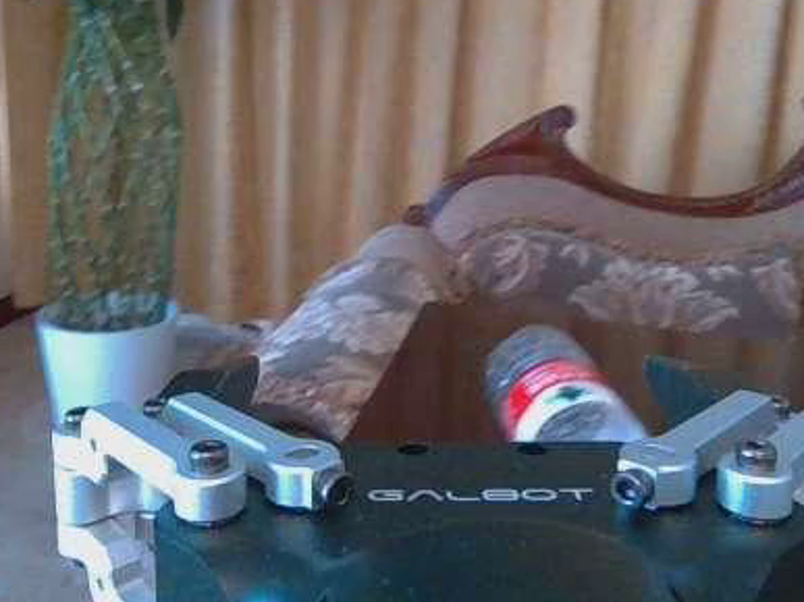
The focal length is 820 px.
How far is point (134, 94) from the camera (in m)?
1.853
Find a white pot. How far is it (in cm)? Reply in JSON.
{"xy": [92, 368], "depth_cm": 188.3}
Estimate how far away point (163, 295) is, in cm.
200.8
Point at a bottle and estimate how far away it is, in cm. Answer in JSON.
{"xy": [545, 389], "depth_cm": 44.6}
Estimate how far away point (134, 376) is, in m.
1.938
